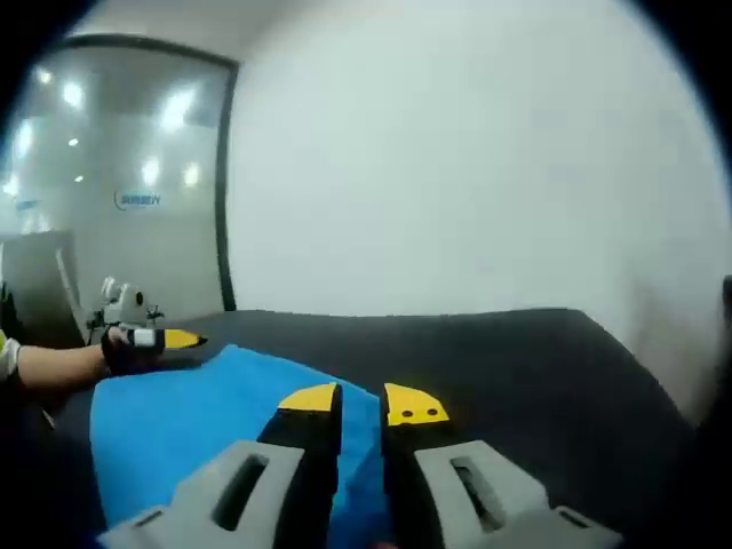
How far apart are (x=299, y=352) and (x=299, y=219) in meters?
0.51

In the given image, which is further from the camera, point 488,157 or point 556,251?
point 488,157

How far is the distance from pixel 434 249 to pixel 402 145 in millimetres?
272

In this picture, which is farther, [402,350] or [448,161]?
[448,161]

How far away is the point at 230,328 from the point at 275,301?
295mm

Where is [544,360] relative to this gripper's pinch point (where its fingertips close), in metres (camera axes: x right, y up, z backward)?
(0.189, -0.042, -0.072)

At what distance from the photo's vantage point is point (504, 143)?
1.335 feet

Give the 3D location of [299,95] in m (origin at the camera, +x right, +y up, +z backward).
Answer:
(-0.242, 0.668, -0.708)

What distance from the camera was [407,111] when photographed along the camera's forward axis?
1.689 ft

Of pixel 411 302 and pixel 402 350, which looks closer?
pixel 402 350

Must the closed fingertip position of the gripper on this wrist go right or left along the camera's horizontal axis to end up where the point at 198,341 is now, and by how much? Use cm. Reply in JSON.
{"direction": "left", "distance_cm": 23.2}

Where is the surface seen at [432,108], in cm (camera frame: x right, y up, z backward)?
(17.1, 40.7, -47.9)

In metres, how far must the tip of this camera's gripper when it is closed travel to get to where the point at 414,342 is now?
0.25

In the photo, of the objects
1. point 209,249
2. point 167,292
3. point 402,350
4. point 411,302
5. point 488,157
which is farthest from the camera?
point 209,249

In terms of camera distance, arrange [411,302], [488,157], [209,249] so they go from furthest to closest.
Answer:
[209,249] → [411,302] → [488,157]

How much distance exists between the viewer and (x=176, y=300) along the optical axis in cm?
83.0

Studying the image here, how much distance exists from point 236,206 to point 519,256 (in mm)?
1085

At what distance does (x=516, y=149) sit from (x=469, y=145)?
109 mm

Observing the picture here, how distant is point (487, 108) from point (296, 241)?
67.8 cm

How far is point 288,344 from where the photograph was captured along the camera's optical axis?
40.9 cm

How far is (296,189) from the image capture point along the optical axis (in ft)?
2.45

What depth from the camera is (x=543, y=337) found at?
26.1 cm

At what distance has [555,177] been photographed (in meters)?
0.36

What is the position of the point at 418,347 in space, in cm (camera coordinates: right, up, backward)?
(7.9, -10.7, -33.5)

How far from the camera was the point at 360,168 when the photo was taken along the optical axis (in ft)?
2.00

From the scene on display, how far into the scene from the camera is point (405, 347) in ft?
1.13

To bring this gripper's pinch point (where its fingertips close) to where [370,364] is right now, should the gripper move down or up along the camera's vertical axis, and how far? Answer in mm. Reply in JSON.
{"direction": "down", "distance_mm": 61}
